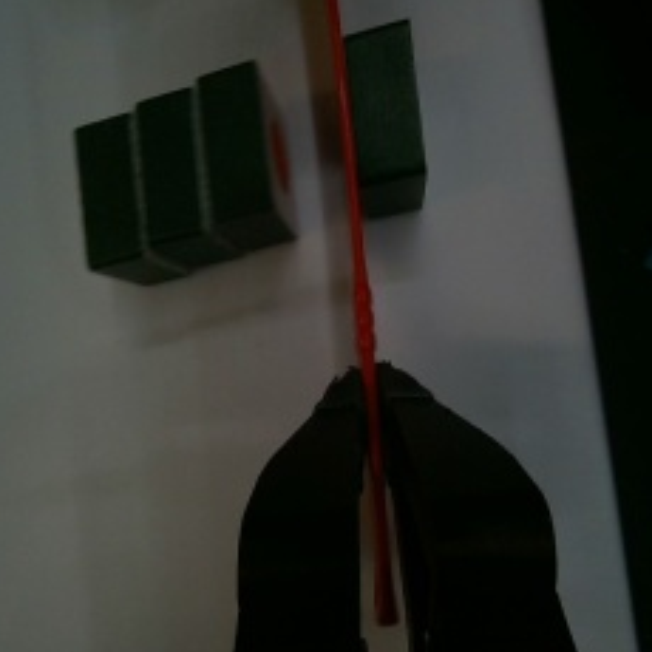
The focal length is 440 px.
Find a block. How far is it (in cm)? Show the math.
Pixel: (381, 75)
Opposite edges: (356, 122), (418, 116)
Span in pixels = sqrt((418 - 356)^2 + (122 - 116)^2) = 62 px
True span: about 1.8 cm
Depth = focal length * true span / span in pixels = 440 * 1.8 / 62 = 12.8 cm
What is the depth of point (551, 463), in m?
0.16
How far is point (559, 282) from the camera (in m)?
0.16
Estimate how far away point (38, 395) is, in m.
0.18
